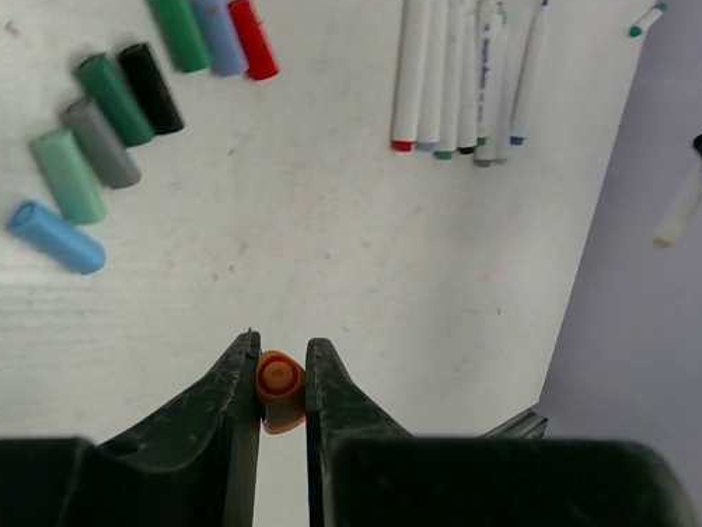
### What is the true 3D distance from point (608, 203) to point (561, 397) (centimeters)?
Looks like 29.4 centimeters.

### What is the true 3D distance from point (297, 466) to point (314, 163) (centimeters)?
Looks like 18.8 centimeters.

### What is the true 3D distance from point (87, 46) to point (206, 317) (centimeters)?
Looks like 12.1 centimeters.

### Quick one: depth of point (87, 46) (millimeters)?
Estimated at 174 millimeters.

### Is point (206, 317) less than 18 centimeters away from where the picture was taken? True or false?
false

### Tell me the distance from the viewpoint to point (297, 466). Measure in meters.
It's 0.340 meters away.

